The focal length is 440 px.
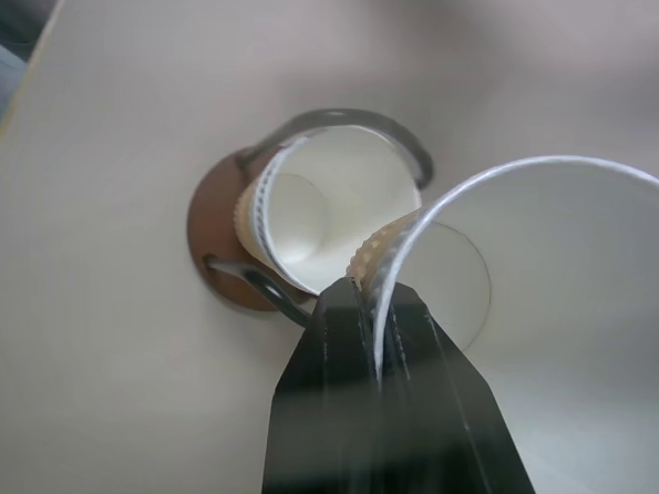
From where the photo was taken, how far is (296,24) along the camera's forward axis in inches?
11.29

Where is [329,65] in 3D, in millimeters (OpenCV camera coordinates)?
(0, -122, 295)

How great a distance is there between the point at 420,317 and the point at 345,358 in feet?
0.050

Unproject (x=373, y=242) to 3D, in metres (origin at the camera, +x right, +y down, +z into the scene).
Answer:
(0.010, -0.001, 0.098)

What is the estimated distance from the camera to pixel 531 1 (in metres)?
0.378

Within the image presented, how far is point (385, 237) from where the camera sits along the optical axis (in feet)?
0.295

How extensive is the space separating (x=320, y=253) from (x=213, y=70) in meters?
0.131

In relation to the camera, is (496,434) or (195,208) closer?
(496,434)

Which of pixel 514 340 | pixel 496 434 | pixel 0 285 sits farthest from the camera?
pixel 0 285

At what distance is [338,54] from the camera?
298 millimetres

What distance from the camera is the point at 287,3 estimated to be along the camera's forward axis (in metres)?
0.285

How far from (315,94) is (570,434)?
24.4 cm

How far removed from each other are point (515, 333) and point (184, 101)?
0.221 m

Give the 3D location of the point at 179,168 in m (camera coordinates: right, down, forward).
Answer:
(-0.089, -0.046, 0.258)

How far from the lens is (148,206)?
0.825ft

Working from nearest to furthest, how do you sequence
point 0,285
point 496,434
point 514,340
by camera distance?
point 496,434 < point 514,340 < point 0,285

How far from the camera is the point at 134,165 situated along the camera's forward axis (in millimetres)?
249

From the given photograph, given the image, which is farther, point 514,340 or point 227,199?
point 227,199

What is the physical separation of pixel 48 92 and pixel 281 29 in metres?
0.144

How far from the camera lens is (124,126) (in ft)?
0.810

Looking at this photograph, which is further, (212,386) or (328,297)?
(212,386)

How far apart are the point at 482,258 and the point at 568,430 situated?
57mm

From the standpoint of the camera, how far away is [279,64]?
0.282m
